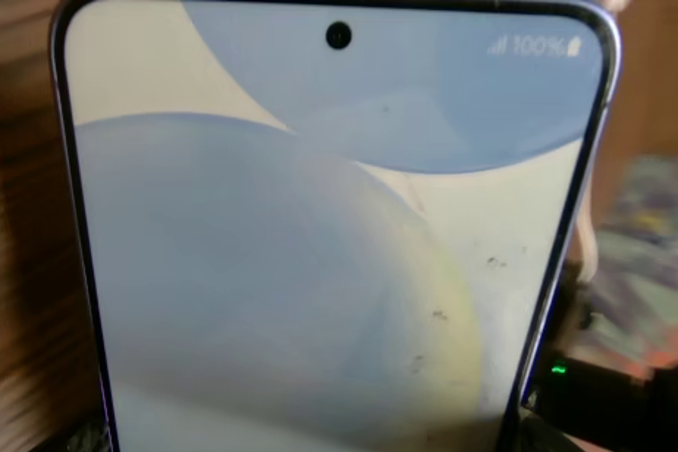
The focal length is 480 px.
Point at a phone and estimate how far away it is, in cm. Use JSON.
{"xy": [330, 148], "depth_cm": 7.0}
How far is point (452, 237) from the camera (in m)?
0.074
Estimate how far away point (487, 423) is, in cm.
8.6
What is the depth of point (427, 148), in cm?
6.9
